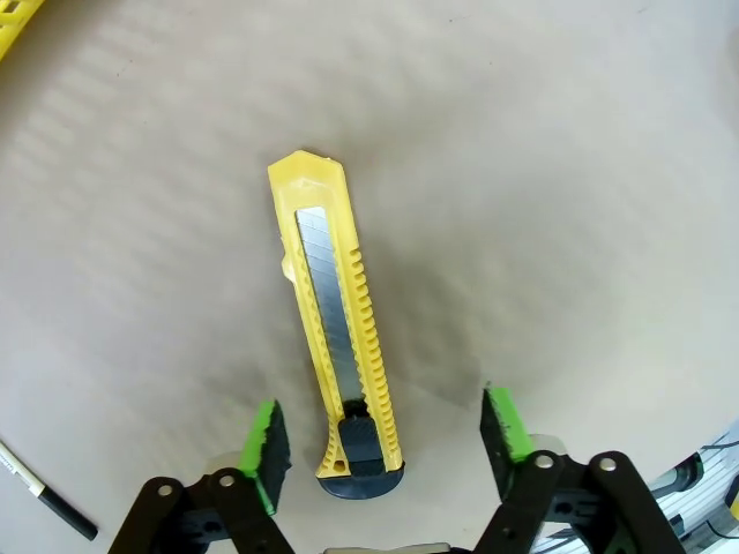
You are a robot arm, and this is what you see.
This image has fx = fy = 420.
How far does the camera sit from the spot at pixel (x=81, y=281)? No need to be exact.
It's about 14 cm away.
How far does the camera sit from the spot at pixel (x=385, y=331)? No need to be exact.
It's about 15 cm away.
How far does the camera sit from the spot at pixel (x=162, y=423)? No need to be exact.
It's about 17 cm away.
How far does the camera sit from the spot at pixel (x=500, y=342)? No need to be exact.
It's about 15 cm away.
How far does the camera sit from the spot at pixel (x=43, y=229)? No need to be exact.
It's about 13 cm away.
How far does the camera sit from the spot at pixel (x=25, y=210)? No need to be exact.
It's about 13 cm away.
